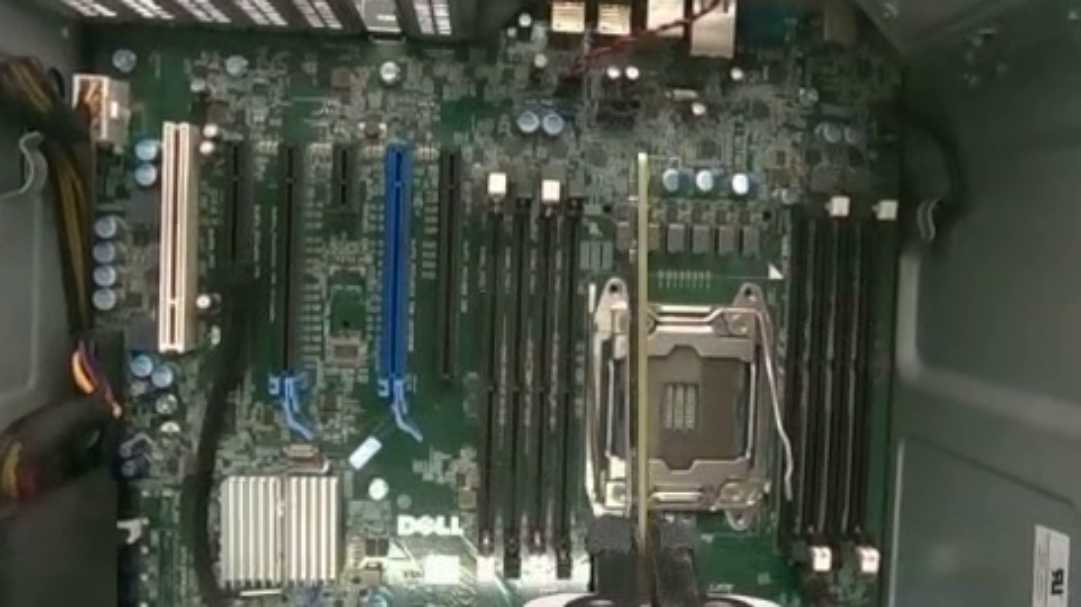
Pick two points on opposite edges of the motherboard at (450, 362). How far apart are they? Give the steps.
Real size: about 30.4 cm
Opposite edges: (129, 382), (887, 336)
Size in pixels = sqrt((887 - 129)^2 + (382 - 336)^2) = 759 px
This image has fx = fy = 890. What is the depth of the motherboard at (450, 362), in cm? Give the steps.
Depth = focal length * real size / size in pixels = 890 * 30.4 / 759 = 35.6 cm
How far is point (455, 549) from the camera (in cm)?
35.7
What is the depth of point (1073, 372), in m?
0.261
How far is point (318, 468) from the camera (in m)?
0.349
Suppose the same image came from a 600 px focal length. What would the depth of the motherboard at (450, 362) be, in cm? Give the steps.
Depth = focal length * real size / size in pixels = 600 * 30.4 / 759 = 24.0 cm
